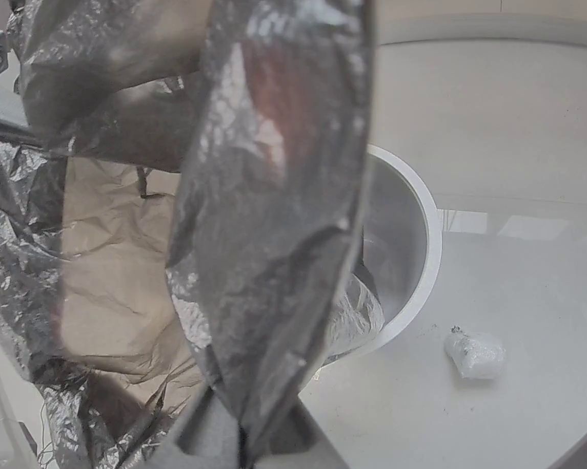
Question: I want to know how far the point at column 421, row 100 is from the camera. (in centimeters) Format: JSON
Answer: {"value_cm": 54.2}

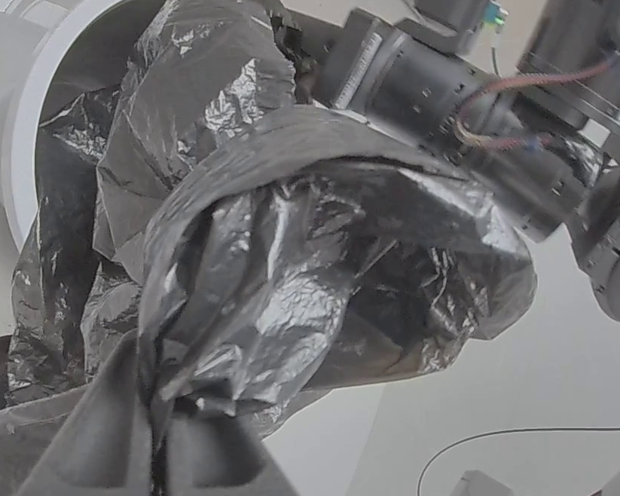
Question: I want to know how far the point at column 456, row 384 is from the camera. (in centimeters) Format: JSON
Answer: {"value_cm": 124.7}

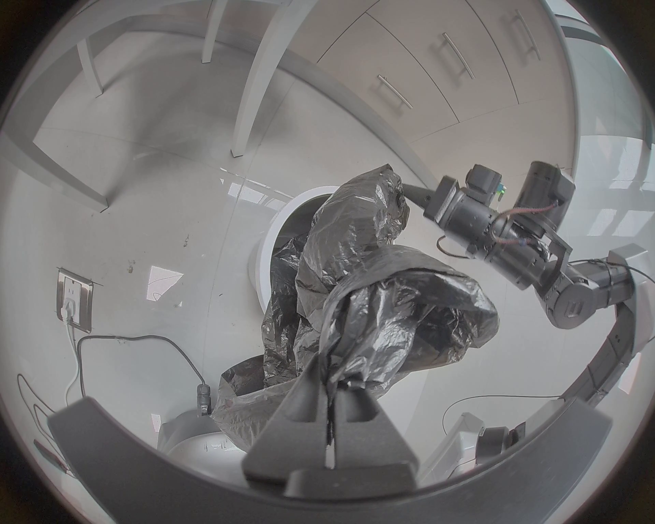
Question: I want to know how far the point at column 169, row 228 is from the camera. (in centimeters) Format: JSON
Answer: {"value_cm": 28.8}

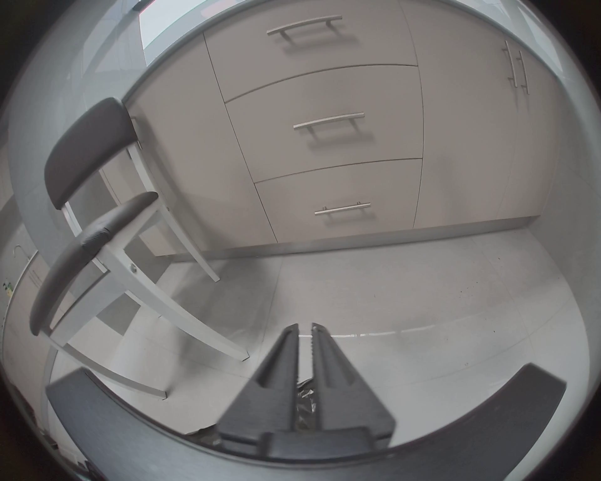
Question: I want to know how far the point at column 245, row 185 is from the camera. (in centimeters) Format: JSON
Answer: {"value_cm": 43.4}

